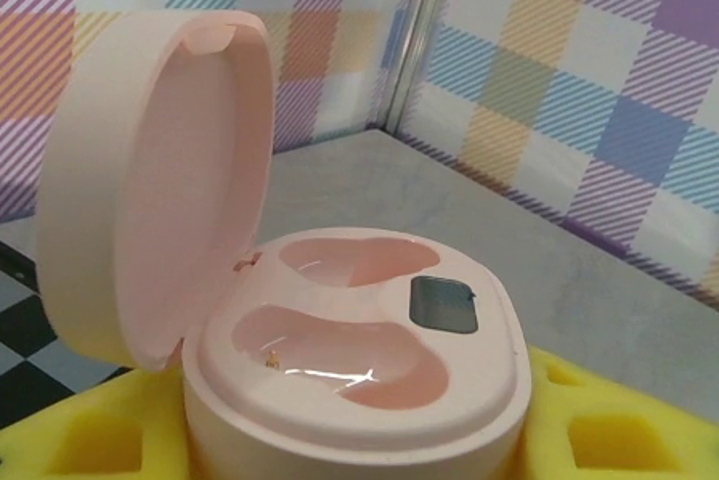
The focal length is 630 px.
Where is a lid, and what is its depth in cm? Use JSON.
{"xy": [161, 137], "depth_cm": 7.7}
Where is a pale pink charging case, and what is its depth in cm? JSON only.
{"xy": [342, 414], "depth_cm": 5.7}
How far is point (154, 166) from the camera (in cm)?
7.6
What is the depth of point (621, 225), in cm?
80.4
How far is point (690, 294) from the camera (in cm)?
76.7
